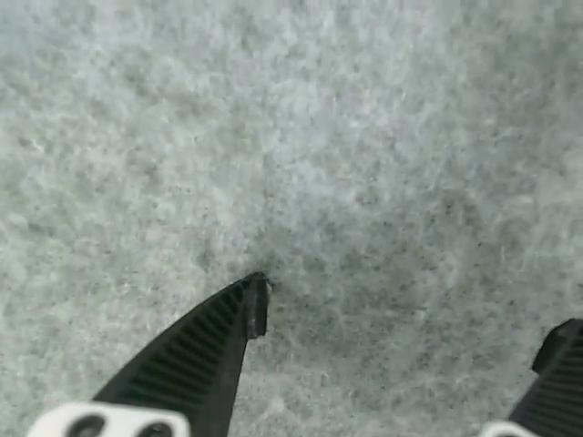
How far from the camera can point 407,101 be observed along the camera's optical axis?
108 mm

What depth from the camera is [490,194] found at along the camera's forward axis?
115 mm

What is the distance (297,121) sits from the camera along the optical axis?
107 millimetres

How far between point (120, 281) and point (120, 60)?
0.058m

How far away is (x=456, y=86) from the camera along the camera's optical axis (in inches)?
4.22

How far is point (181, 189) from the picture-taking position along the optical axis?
11.0cm

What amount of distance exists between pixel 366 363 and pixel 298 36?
9.5 centimetres

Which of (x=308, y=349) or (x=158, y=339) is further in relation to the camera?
(x=308, y=349)

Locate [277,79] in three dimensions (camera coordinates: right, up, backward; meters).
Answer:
(-0.006, 0.035, -0.105)

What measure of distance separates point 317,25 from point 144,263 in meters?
0.078

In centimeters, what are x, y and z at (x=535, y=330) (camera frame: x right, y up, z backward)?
(7.2, -3.4, -12.6)

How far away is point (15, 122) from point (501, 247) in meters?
0.135

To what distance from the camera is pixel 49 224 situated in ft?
0.362

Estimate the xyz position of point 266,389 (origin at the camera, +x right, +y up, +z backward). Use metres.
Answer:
(-0.010, -0.052, -0.126)

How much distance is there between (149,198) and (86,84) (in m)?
0.032

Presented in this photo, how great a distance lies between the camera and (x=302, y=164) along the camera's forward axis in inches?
4.33

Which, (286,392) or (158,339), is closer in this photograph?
(158,339)

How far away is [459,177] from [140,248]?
9.0 centimetres

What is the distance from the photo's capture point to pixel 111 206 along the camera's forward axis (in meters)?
0.110

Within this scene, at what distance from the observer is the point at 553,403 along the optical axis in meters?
0.081

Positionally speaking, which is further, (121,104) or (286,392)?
(286,392)
